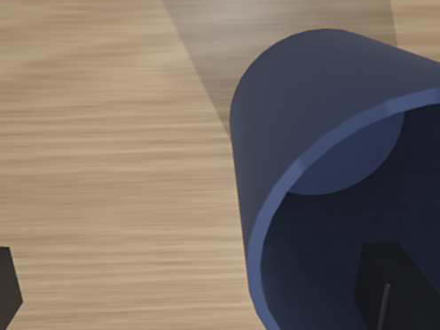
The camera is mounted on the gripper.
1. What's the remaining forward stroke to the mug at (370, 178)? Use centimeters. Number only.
6.0
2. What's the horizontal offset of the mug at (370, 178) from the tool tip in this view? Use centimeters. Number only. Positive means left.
-8.0
